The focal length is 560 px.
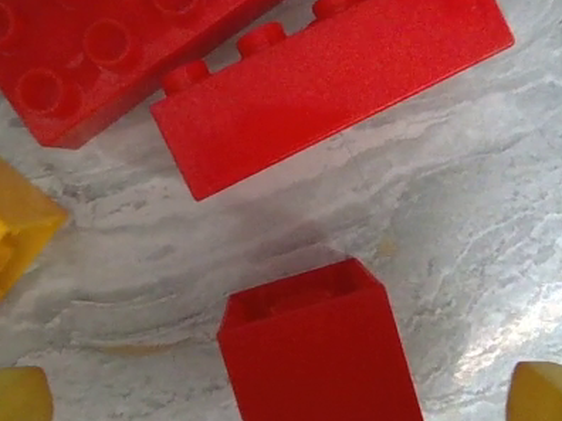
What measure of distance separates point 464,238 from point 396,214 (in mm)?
17

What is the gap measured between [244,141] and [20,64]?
1.94 inches

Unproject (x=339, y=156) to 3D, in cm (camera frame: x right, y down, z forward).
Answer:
(1.4, -1.3, 13.0)

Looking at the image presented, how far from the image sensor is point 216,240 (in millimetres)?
131

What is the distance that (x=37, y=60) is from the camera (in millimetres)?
108

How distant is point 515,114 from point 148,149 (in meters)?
0.086

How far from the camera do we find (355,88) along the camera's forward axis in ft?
0.319

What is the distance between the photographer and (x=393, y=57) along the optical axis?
97mm

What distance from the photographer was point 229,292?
13.2 cm

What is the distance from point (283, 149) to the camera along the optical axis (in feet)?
0.321

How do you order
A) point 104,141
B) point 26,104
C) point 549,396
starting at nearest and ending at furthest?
point 549,396, point 26,104, point 104,141

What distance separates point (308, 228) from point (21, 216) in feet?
0.202

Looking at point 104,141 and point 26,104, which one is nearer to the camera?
point 26,104

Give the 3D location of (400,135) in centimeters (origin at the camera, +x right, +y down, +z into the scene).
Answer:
(2.8, -1.8, 12.9)

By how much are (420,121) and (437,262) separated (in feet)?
0.110

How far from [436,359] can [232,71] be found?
0.274 ft

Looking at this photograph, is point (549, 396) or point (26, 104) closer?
point (549, 396)

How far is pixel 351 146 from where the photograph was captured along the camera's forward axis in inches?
5.10

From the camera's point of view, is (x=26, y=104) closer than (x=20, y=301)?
Yes

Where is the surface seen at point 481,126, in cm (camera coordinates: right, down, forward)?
(4.7, -2.0, 13.0)

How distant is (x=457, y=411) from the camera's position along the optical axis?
0.135 metres

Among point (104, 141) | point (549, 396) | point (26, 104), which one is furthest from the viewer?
point (104, 141)

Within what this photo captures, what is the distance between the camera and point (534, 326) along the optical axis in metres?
0.134
